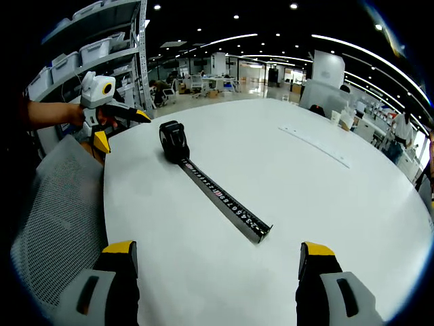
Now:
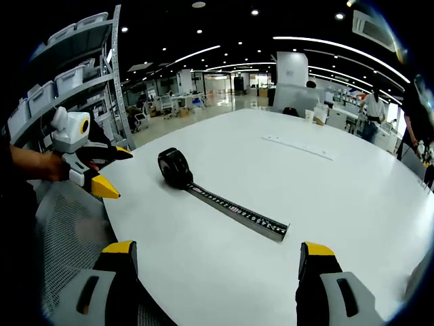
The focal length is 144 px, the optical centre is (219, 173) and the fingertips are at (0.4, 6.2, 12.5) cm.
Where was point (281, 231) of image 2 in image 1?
[260, 231]
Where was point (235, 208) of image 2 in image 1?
[219, 193]
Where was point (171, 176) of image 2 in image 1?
[167, 148]
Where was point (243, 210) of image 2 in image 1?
[227, 197]
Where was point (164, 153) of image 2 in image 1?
[164, 125]
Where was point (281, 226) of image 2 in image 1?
[263, 226]
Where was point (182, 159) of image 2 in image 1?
[180, 132]
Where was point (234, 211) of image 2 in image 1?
[217, 196]
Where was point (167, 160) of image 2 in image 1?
[165, 132]
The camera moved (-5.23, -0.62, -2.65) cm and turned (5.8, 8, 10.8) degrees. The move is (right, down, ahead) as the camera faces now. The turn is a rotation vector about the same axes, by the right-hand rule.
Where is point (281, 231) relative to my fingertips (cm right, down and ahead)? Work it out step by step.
In image 1: (260, 231)
Lens distortion: too large to triangulate
Depth ≈ 19.9 cm
Right of the camera ≈ 9.8 cm
Down from the camera ≈ 9.2 cm
From the fingertips = (right, down, depth) - fingertips = (9.8, 9.2, 19.9) - (0.4, 6.2, 12.5) = (9.4, 3.0, 7.4) cm
Between the fingers? no
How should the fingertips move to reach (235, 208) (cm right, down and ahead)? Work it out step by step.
In image 1: (219, 193)
Lens distortion: small
Corrected for the turn = (219, 193) rotated by (-5.8, -8, -10.8) degrees = (204, 210)
Parallax in x = 204 - 235 = -31 px
Pixels from centre = 204 - 219 = -15 px
Depth = (focal length · move right - pixels from centre · move ahead) / parallax = (144 · (-5.23) - (-15) · (-2.65)) / (-31) = (-753.12 - 39.75) / (-31) = -792.87 / (-31) = 25.6 cm
Right of the camera ≈ 3.0 cm
Down from the camera ≈ 6.5 cm
From the fingertips = (right, down, depth) - fingertips = (3.0, 6.5, 25.6) - (0.4, 6.2, 12.5) = (2.6, 0.3, 13.1) cm
Between the fingers? no
